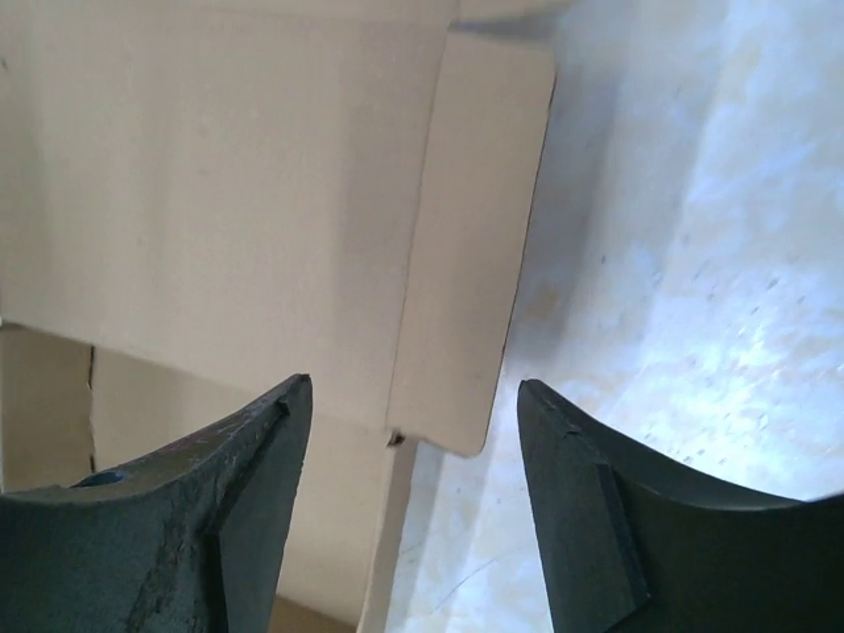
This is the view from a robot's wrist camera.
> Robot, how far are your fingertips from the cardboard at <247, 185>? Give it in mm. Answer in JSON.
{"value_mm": 141}
